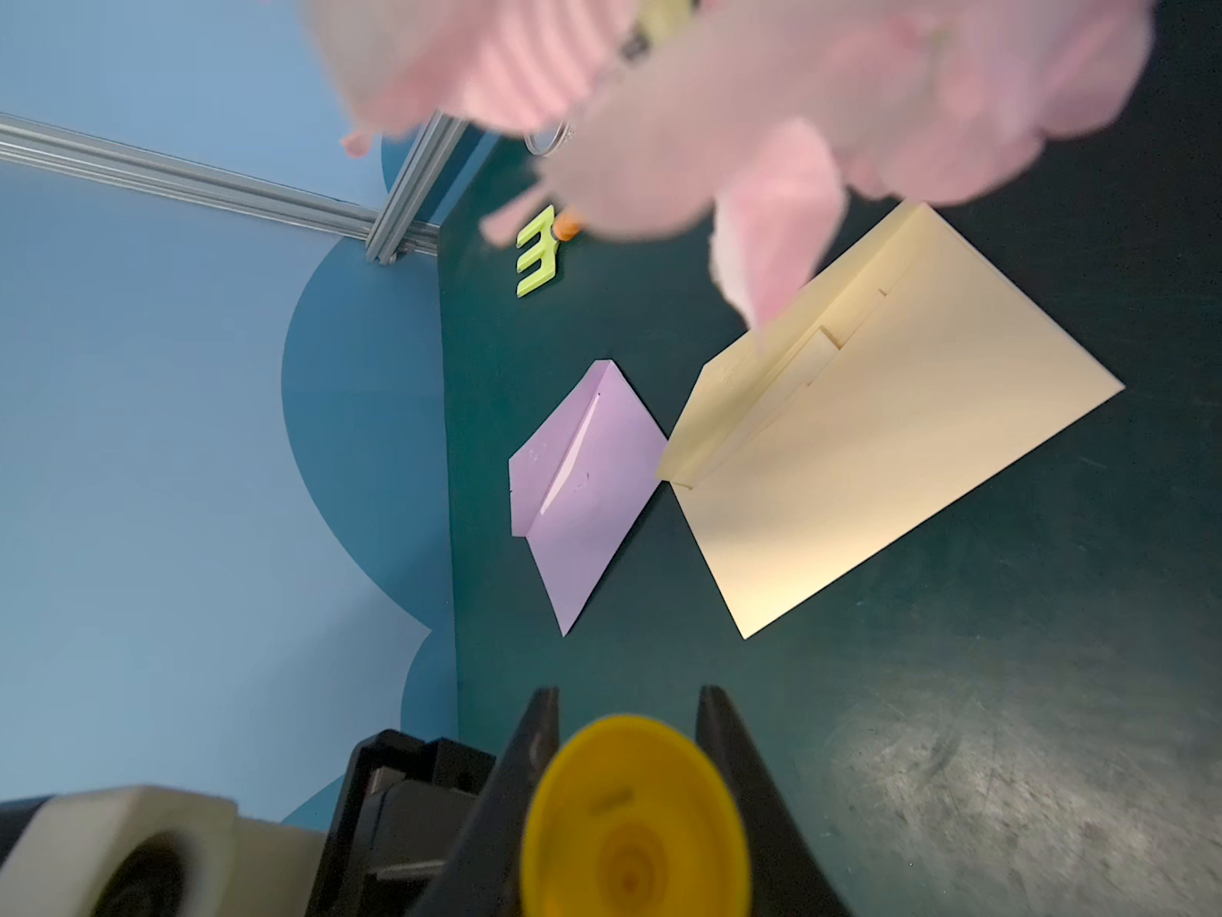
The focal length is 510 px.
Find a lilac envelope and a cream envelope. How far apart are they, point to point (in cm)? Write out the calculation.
Lilac envelope: at (585, 466), depth ≈ 45.8 cm
Cream envelope: at (911, 377), depth ≈ 24.8 cm
Offset across the image ≈ 17.8 cm
Depth offset = 45.8 - 24.8 = 21.0 cm
Straight-line distance = sqrt(offset across the image^2 + depth offset^2) = sqrt(17.8^2 + 21.0^2) = 27.5 cm
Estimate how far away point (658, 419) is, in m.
0.39
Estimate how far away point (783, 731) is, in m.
0.30
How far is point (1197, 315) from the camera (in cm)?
17.8
